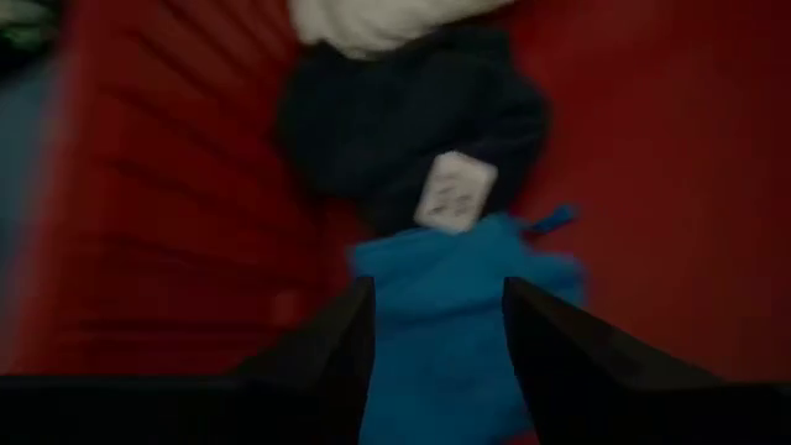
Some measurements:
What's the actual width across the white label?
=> 0.043 metres
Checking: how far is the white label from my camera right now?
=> 0.280 metres
